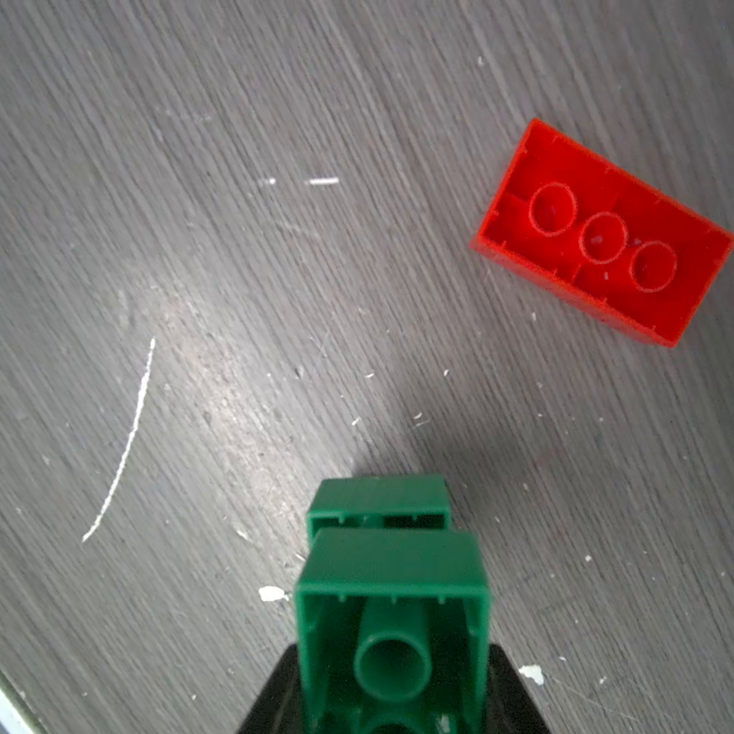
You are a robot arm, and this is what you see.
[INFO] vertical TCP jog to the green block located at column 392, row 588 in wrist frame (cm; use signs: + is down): -3.1
